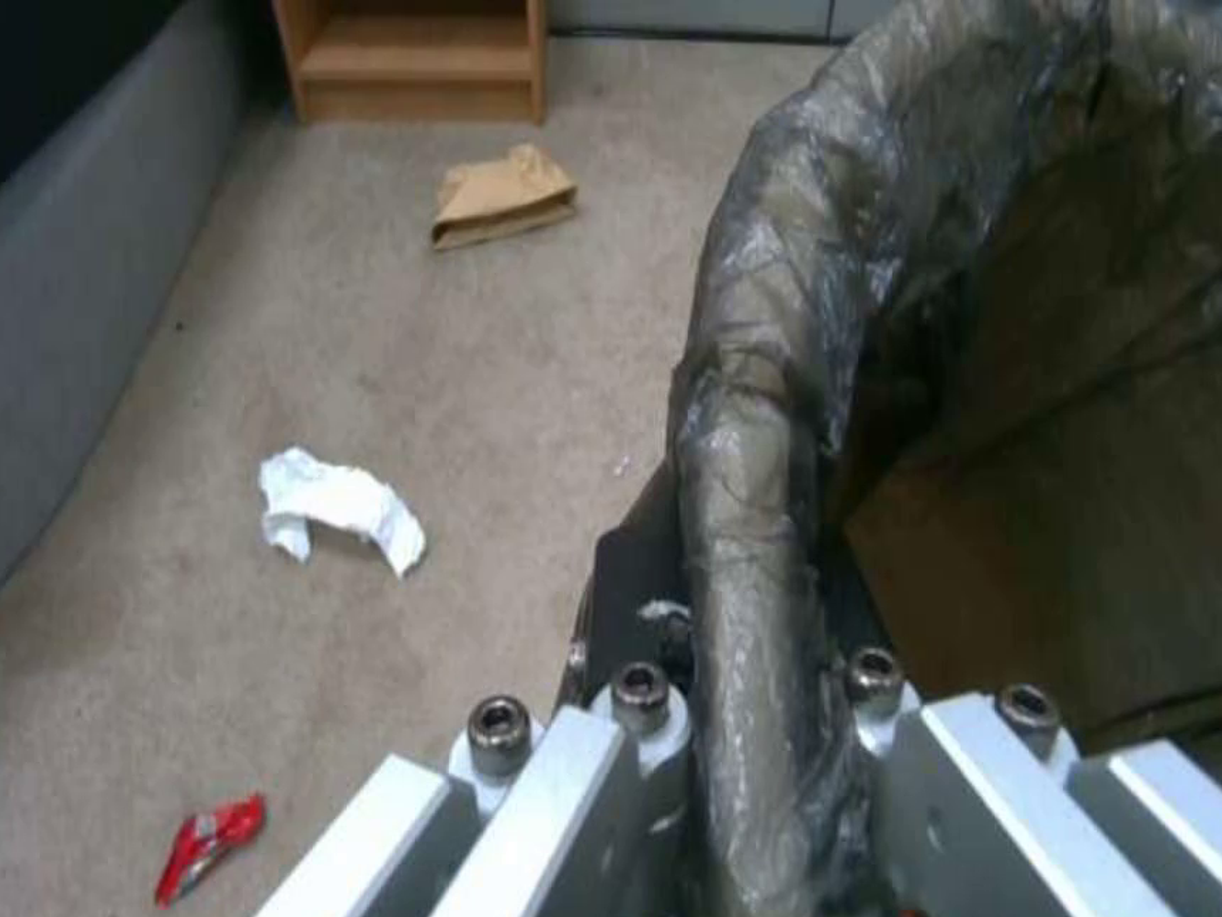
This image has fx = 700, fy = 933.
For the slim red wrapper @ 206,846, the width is 1.4 in.
